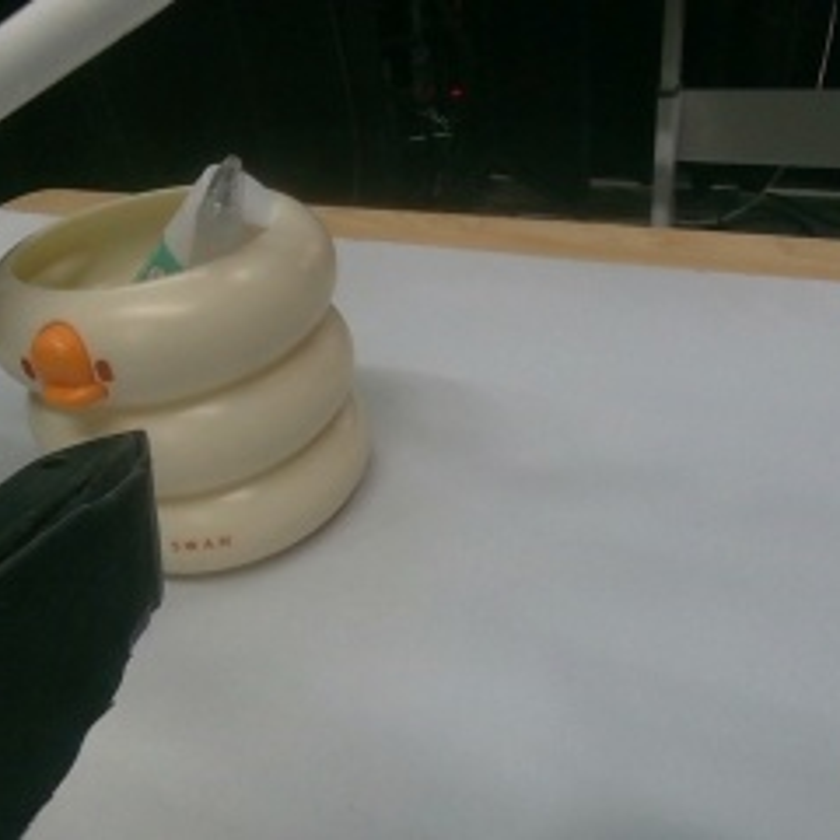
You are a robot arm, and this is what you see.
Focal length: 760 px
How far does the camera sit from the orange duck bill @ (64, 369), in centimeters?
18.7 centimeters
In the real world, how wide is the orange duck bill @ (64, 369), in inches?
0.8 inches
